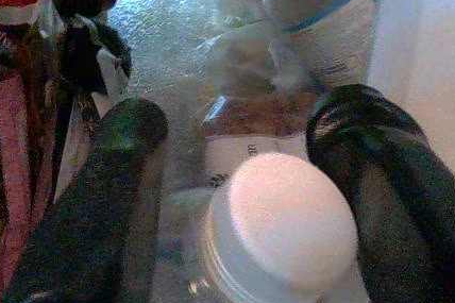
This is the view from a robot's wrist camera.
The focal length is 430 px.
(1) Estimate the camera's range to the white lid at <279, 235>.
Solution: 7.4 cm.
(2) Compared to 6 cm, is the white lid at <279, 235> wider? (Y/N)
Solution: N.
